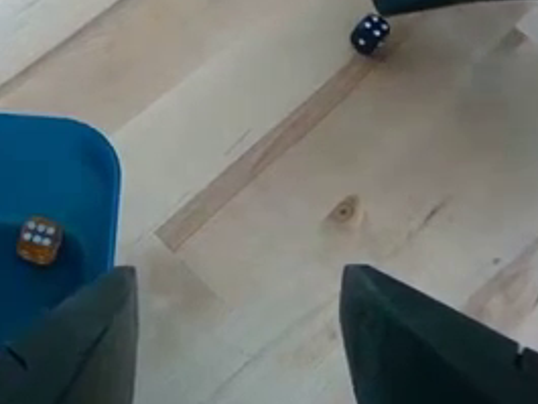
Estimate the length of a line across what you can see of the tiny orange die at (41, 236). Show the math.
Physical size ≈ 1.9 cm
Edge pixels: (32, 265), (47, 219)
Apparent size = √((47 - 32)² + (265 - 219)²) = 48 px
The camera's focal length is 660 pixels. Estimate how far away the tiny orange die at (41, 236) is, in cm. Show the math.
Depth = focal length × physical size / apparent size = 660 × 1.9 / 48 = 26.1 cm
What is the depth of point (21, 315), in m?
0.24
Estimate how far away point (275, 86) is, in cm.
30.6
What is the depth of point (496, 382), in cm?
6.7
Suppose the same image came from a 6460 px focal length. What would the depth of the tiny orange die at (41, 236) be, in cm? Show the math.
Depth = focal length × physical size / apparent size = 6460 × 1.9 / 48 = 255.7 cm
